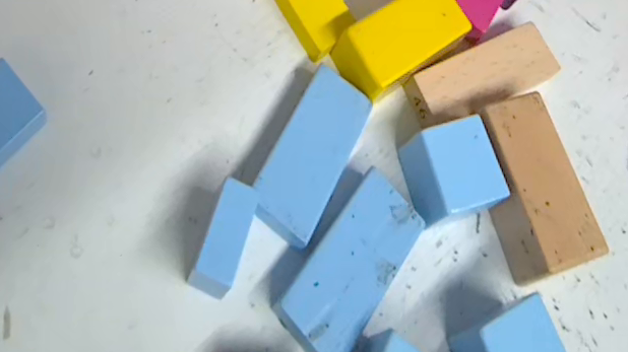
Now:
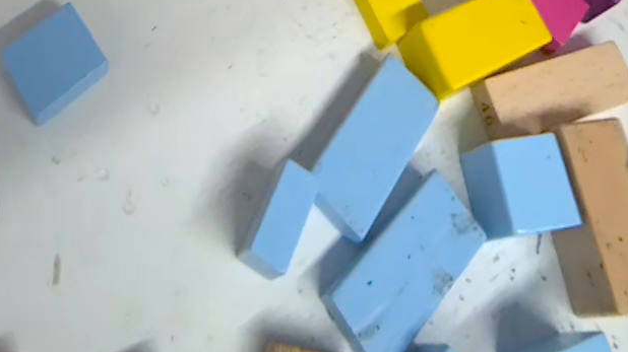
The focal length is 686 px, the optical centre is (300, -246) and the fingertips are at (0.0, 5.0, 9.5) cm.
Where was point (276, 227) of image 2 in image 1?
[220, 244]
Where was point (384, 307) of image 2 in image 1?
[332, 305]
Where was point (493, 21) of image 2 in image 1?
[416, 18]
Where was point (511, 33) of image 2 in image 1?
[434, 27]
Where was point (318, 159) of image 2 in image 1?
[258, 174]
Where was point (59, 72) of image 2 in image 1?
out of view
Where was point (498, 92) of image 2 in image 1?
[427, 85]
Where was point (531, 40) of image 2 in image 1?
[453, 30]
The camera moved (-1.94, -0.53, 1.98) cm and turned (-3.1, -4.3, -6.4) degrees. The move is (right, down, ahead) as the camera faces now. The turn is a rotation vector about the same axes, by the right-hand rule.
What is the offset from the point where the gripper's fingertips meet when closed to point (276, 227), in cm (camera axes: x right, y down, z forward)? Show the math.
Same point in image 1: (220, 244)
Lens distortion: small
Without the rotation = (220, 244) rotated by (3.1, 4.3, 6.4) degrees = (224, 178)
Shift in x = 224 - 276 = -52 px
Pixels from centre = 224 - 300 = -76 px
Depth = (focal length · move right - pixels from centre · move ahead) / shift = (686 · (-1.94) - (-76) · 1.98) / (-52) = (-1330.84 - (-150.48)) / (-52) = -1180.36 / (-52) = 22.7 cm
Right of the camera ≈ -0.8 cm
Down from the camera ≈ 14.7 cm
Offset = (right, down, depth) - fingertips = (-0.8, 14.7, 22.7) - (0.0, 5.0, 9.5) = (-0.8, 9.7, 13.2) cm
Between the fingers? no
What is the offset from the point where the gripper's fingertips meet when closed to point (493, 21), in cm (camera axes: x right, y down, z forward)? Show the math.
Same point in image 1: (416, 18)
Lens distortion: small
Without the rotation = (416, 18) rotated by (3.1, 4.3, 6.4) degrees = (439, -6)
Shift in x = 439 - 493 = -54 px
Pixels from centre = 439 - 300 = 139 px
Depth = (focal length · move right - pixels from centre · move ahead) / shift = (686 · (-1.94) - 139 · 1.98) / (-54) = (-1330.84 - 275.22) / (-54) = -1606.06 / (-54) = 29.7 cm
Right of the camera ≈ 8.3 cm
Down from the camera ≈ 10.8 cm
Offset = (right, down, depth) - fingertips = (8.3, 10.8, 29.7) - (0.0, 5.0, 9.5) = (8.3, 5.8, 20.2) cm
Between the fingers? no
